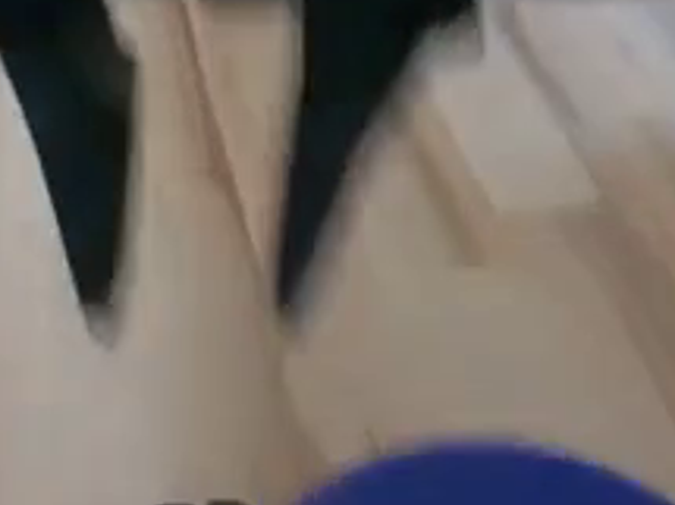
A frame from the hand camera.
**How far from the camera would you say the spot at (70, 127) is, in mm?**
Approximately 202 mm

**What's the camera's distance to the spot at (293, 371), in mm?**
Approximately 340 mm

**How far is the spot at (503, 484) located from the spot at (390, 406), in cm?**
Approximately 7.6 cm

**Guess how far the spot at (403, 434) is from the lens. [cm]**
Approximately 32.4 cm

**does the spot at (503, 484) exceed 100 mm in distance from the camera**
Yes

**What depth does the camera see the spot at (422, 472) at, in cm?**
Approximately 25.9 cm

